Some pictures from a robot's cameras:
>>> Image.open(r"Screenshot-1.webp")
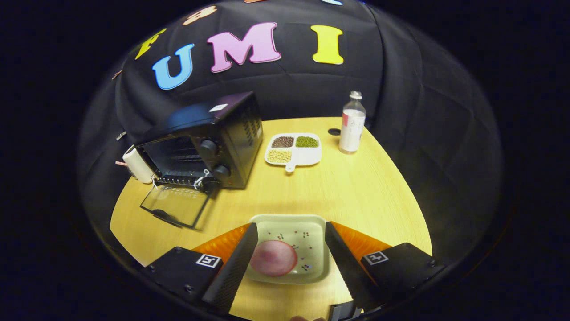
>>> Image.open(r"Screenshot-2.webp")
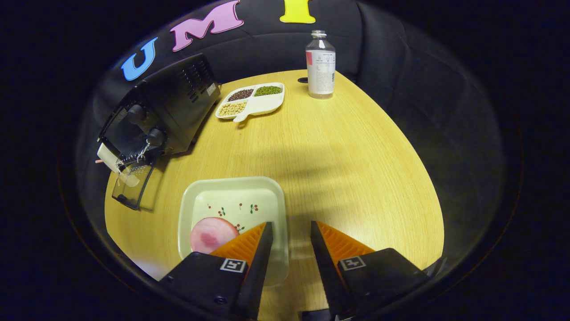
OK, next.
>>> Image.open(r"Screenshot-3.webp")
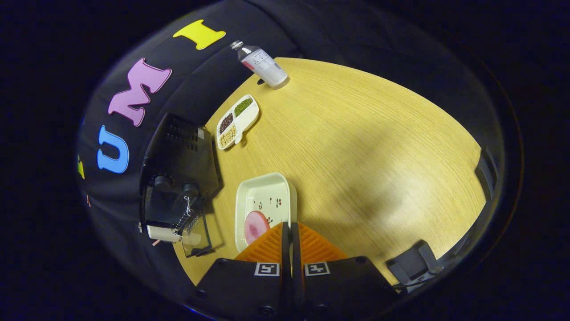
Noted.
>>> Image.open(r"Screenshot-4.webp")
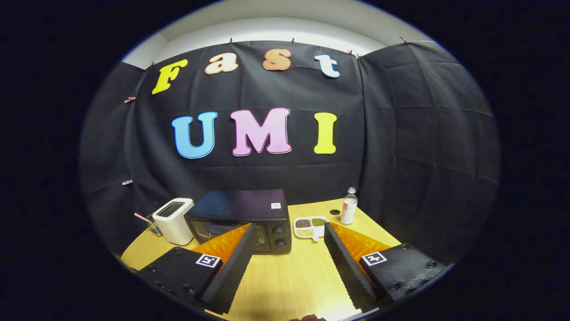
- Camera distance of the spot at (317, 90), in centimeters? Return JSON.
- {"answer_cm": 90.1}
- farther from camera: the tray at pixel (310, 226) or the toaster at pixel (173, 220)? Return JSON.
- {"answer": "tray"}
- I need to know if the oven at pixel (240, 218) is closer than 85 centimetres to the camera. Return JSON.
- {"answer": true}
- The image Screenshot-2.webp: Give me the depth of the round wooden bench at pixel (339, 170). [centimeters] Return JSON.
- {"answer_cm": 18.7}
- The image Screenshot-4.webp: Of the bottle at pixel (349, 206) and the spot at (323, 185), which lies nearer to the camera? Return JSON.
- {"answer": "bottle at pixel (349, 206)"}
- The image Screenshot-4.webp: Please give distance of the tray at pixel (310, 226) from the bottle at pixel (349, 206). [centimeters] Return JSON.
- {"answer_cm": 18.5}
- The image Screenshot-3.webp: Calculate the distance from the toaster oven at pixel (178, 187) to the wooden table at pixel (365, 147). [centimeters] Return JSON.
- {"answer_cm": 33.8}
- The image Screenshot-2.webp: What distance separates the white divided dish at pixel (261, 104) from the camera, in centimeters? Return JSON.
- {"answer_cm": 27.6}
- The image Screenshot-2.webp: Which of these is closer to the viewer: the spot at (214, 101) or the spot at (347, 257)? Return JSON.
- {"answer": "spot at (347, 257)"}
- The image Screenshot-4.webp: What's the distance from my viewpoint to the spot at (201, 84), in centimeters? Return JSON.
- {"answer_cm": 70.3}
